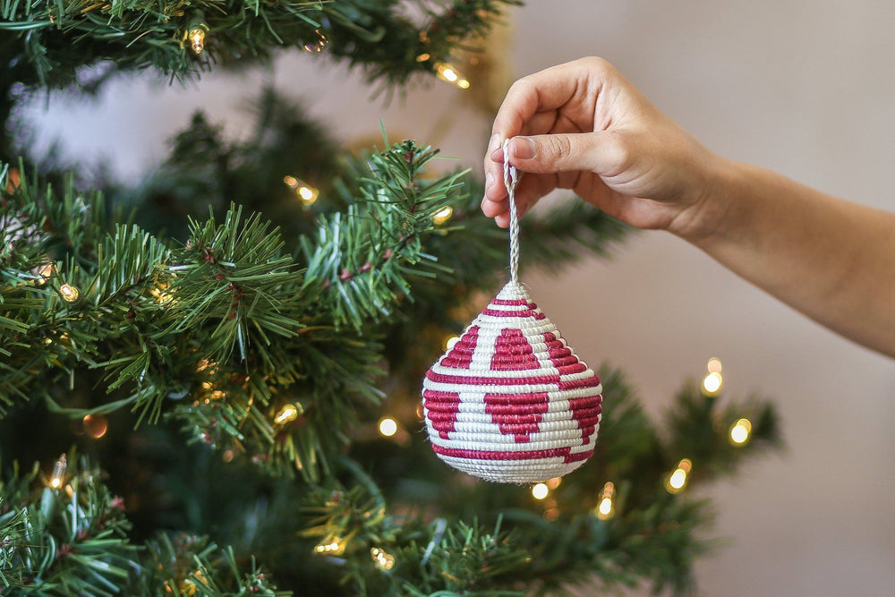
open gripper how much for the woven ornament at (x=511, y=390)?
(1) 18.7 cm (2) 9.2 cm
(2) 9.2 cm
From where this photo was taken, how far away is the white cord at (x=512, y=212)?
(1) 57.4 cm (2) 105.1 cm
(1) 57.4 cm
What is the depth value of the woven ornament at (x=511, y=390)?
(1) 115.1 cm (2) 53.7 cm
(2) 53.7 cm
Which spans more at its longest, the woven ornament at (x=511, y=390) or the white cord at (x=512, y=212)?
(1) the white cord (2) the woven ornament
(2) the woven ornament
